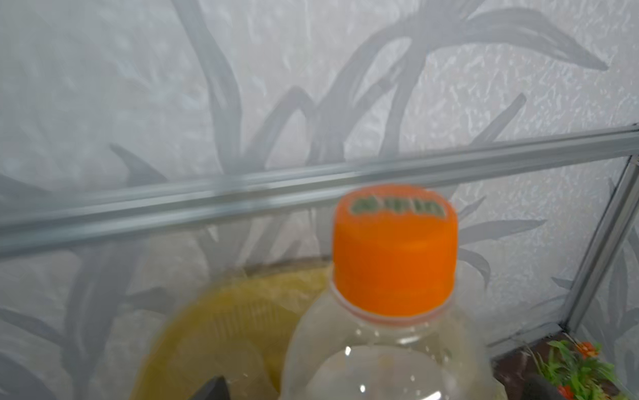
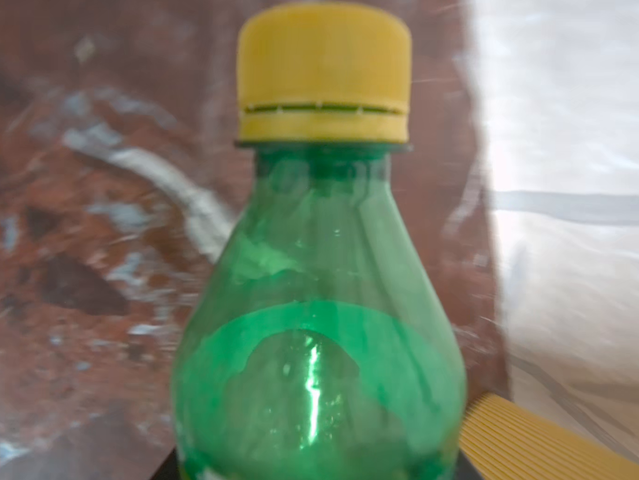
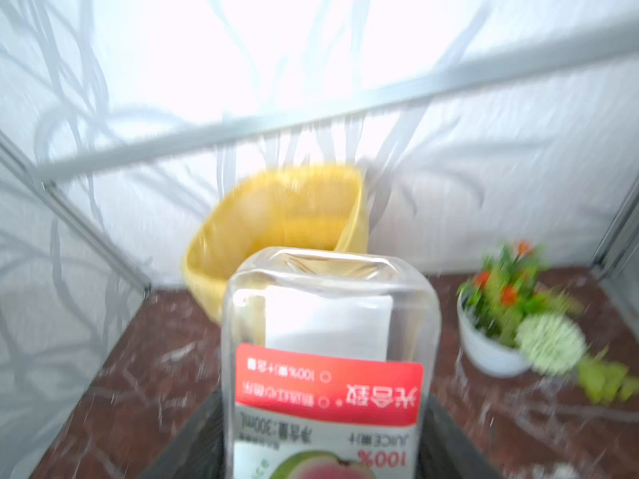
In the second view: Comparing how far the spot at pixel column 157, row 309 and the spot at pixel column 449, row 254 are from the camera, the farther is the spot at pixel column 449, row 254.
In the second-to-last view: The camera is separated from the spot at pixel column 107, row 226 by 4.0 inches.
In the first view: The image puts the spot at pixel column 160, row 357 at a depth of 11.4 inches.
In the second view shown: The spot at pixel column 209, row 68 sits 4.4 inches from the camera.
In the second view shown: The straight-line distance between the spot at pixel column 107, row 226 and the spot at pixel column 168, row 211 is 0.7 inches.
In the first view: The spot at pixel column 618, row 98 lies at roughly 16.6 inches from the camera.
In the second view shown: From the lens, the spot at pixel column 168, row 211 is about 4.4 inches away.
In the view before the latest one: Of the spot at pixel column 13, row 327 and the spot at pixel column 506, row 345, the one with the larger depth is the spot at pixel column 506, row 345.
